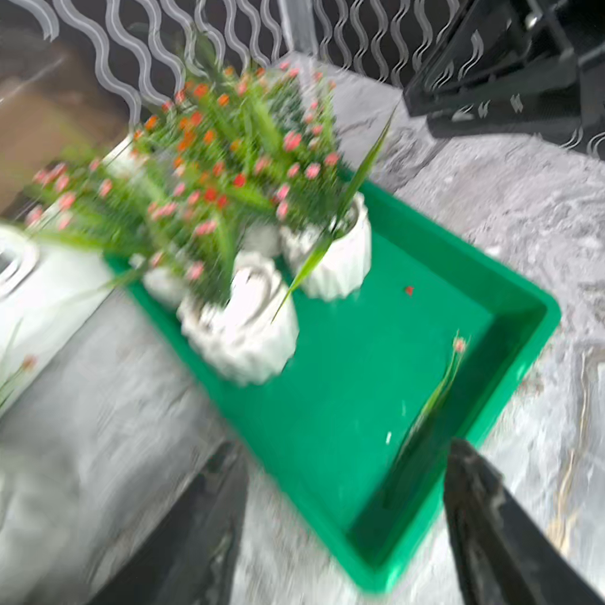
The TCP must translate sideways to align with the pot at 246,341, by 3 inches to the left.
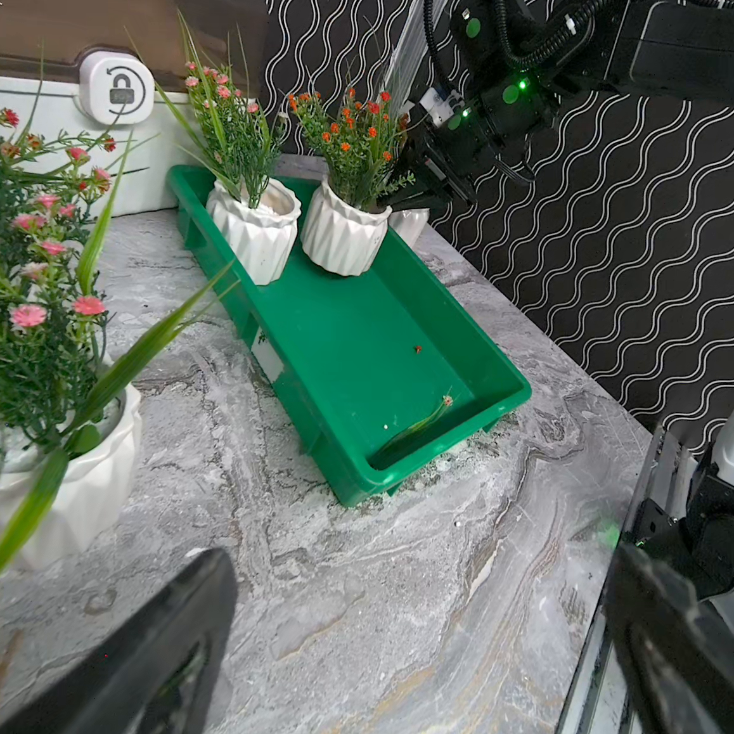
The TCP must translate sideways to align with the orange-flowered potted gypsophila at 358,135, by 3 inches to the left.
